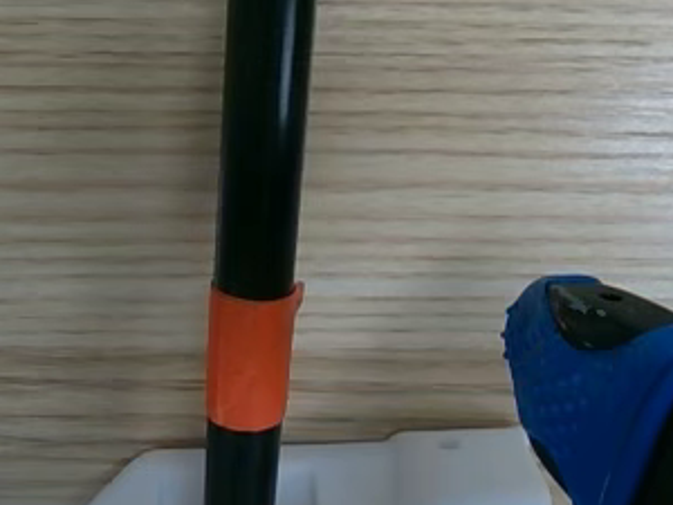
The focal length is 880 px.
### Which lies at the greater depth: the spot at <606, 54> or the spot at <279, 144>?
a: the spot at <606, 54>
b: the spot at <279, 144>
a

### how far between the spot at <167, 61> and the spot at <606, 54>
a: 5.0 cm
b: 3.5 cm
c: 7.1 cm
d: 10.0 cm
c

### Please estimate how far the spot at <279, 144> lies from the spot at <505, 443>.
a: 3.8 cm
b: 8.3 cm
b

